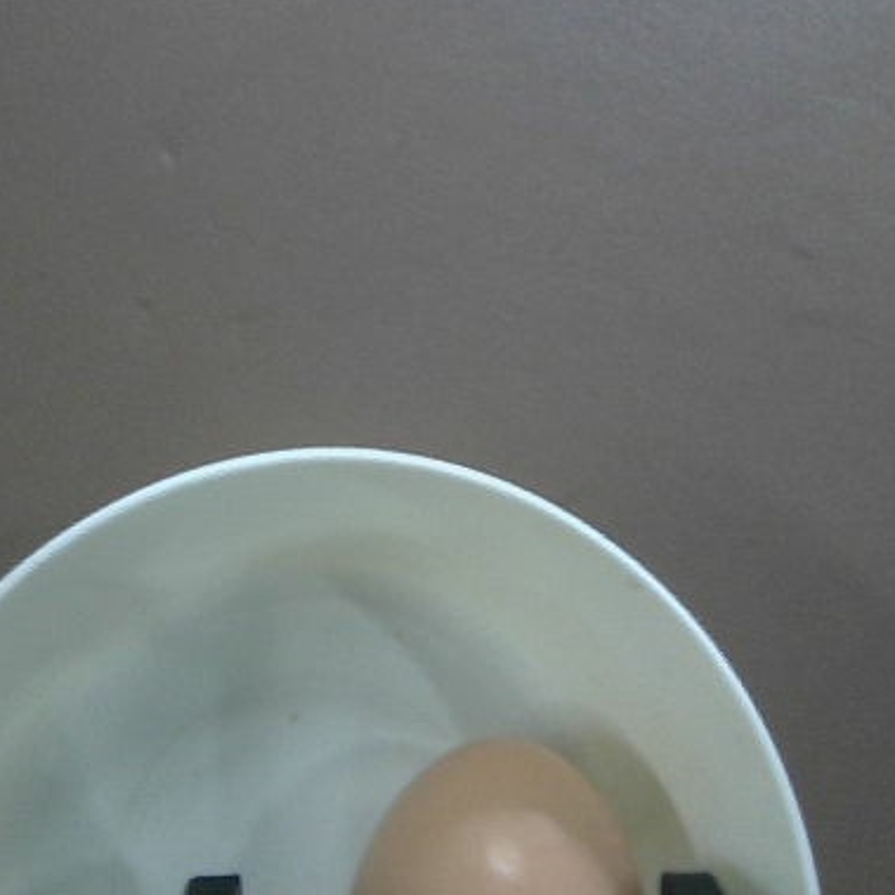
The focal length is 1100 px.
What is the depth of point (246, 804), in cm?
17.4
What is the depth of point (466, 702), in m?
0.18
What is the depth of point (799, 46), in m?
0.23
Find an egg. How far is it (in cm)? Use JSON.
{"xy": [501, 818], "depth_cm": 15.1}
